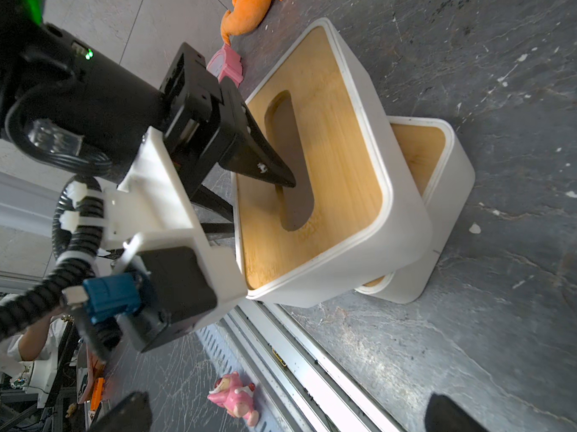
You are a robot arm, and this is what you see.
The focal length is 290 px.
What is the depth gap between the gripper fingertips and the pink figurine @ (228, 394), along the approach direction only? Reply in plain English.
The along-axis distance from the fingertips to the pink figurine @ (228, 394) works out to 15.0 cm.
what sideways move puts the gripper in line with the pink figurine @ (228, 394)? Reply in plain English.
Relative to the jaws, the side-to-side position of the pink figurine @ (228, 394) is 7.2 cm left.
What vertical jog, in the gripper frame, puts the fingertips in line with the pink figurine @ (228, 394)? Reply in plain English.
The up/down offset of the pink figurine @ (228, 394) from the tool axis, in the gripper's frame, is 19.2 cm down.
